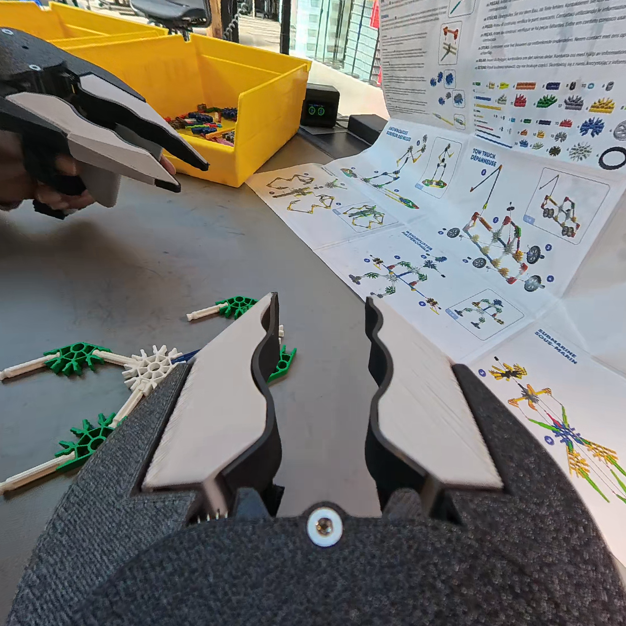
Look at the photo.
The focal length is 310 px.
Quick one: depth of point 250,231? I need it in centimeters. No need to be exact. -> 35
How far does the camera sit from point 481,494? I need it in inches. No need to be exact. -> 2
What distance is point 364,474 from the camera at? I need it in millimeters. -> 177
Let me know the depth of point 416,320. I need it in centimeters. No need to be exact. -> 28
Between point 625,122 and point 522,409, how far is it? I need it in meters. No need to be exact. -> 0.23
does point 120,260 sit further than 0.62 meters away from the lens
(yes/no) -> No
